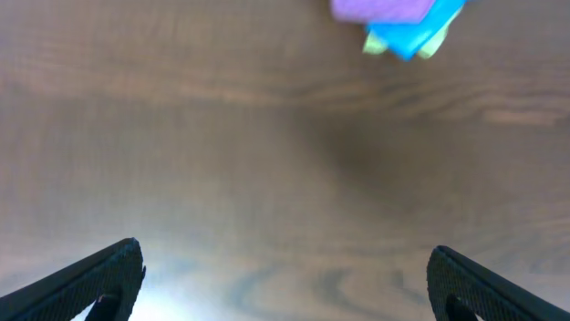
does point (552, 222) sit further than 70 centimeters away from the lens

no

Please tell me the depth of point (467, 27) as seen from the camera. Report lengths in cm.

40.5 centimeters

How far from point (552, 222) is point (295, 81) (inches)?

13.5 inches

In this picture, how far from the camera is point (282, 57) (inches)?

14.5 inches

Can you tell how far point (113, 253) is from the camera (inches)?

3.2 inches

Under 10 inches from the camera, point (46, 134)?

no

